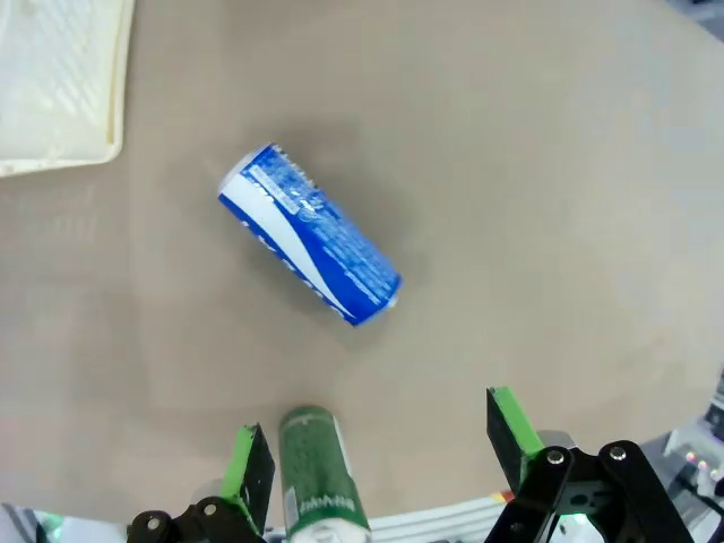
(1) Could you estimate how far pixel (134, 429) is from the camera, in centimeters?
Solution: around 32.0 cm
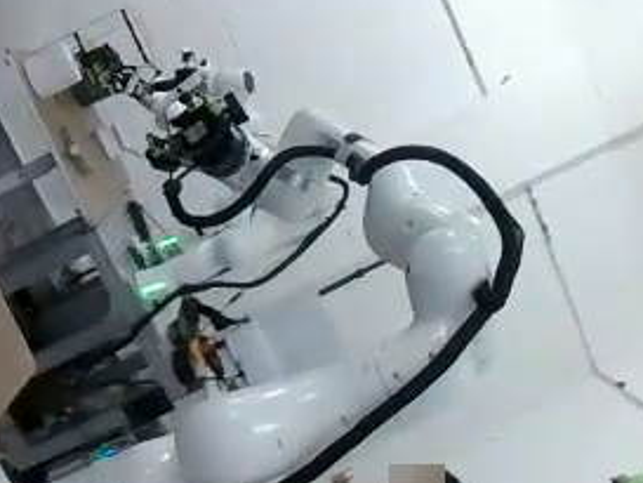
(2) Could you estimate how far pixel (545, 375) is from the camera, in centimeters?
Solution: around 473.0 cm
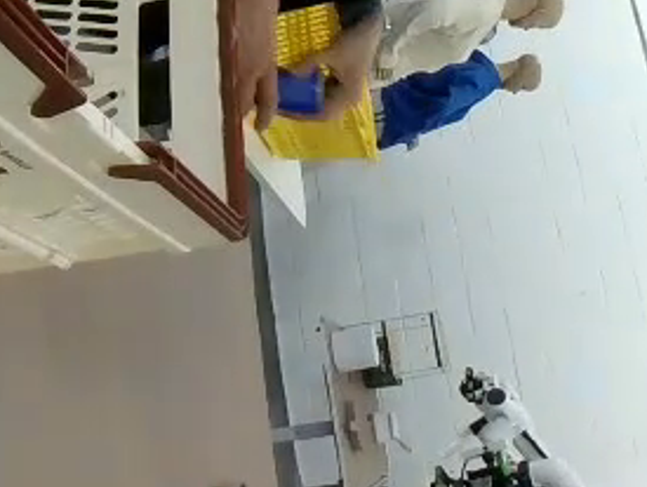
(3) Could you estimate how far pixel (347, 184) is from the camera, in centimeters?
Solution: around 494.0 cm
